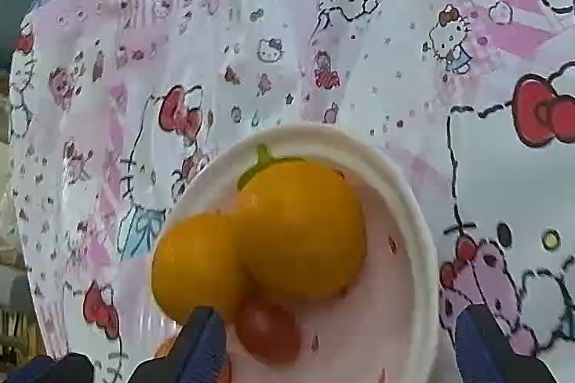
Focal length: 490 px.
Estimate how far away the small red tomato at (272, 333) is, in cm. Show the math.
Actual size ≈ 3.4 cm
Edge pixels: (236, 317), (300, 346)
Size in pixels = √((300 - 236)² + (346 - 317)²) = 70 px
Depth = focal length · actual size / size in pixels = 490 · 3.4 / 70 = 23.8 cm
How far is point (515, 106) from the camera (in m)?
0.183
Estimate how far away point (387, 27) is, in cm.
24.5
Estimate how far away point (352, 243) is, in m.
0.207
